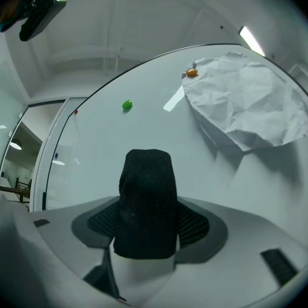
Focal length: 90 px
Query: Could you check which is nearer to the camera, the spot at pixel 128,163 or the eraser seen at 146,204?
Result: The eraser seen at 146,204
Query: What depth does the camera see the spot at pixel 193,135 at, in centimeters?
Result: Approx. 13.0 centimeters
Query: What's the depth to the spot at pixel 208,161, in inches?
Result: Approx. 4.4 inches
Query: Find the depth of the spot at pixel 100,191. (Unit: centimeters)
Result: Approx. 15.8 centimeters
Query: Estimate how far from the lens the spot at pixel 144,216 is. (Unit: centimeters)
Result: Approx. 8.9 centimeters
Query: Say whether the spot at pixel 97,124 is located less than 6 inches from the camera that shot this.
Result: No
